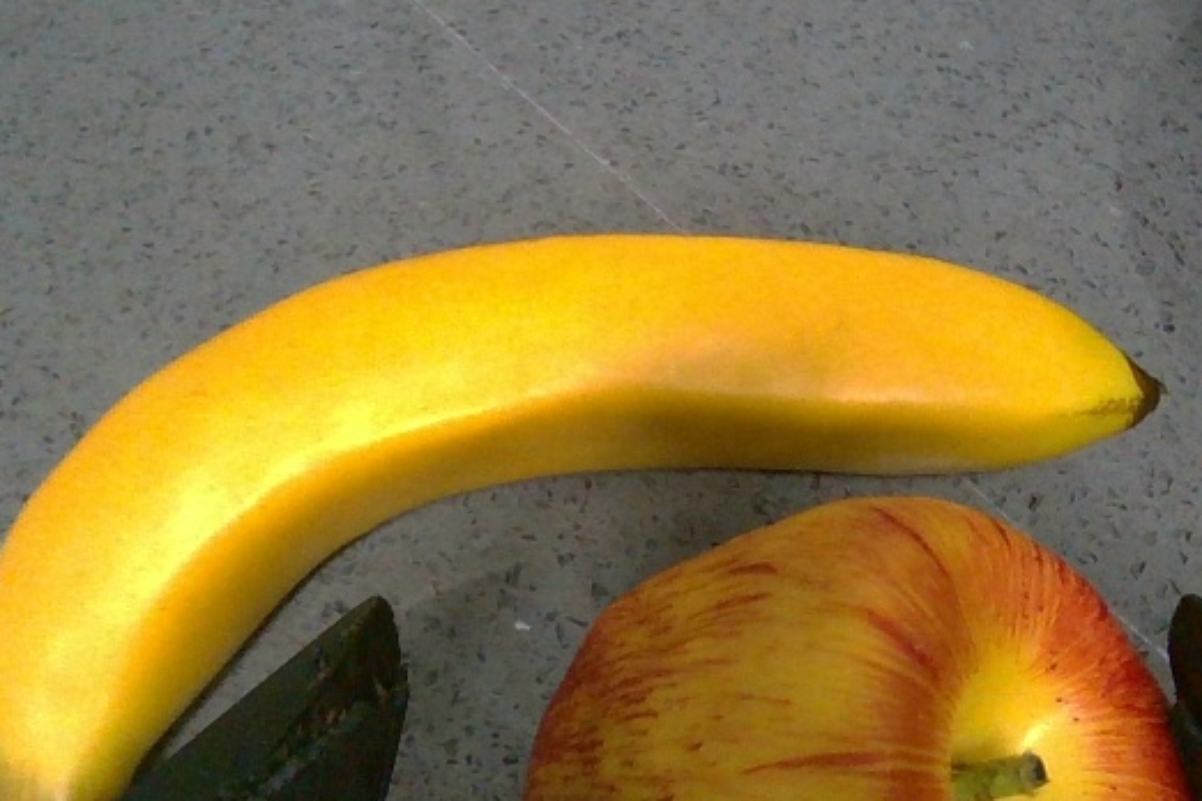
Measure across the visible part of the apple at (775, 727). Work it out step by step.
Real span: about 6.4 cm
Edge pixels: (539, 727), (1170, 727)
Span in the image = 1170 - 539 = 631 px
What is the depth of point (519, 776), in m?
0.14
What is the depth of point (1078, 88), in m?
0.21
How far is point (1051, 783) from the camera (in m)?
0.09
